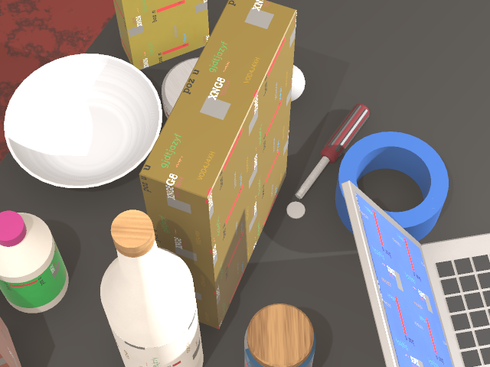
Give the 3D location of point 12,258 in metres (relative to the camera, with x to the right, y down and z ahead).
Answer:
(-0.211, 0.068, 0.904)

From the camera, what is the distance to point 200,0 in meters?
1.070

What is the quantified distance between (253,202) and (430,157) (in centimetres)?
21.3

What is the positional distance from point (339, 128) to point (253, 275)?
19.1cm

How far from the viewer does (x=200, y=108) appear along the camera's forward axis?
76.8 cm

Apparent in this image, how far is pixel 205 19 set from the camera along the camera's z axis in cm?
110.3

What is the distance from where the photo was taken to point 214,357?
38.32 inches

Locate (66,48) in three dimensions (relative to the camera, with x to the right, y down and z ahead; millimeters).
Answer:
(-371, -281, 2069)

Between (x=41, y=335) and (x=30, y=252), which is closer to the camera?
(x=30, y=252)

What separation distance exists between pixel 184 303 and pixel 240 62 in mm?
197

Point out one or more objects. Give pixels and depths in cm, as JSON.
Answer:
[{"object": "bowl", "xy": [83, 121], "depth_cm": 109.6}]

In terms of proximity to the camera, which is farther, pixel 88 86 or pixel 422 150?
pixel 88 86

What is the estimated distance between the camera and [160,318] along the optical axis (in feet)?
2.571

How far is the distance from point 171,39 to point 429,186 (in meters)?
0.329

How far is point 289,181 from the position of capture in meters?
1.064

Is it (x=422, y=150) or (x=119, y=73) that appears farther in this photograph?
(x=119, y=73)

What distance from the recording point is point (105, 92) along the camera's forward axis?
1105 mm

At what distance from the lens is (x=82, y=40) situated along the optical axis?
2078 mm
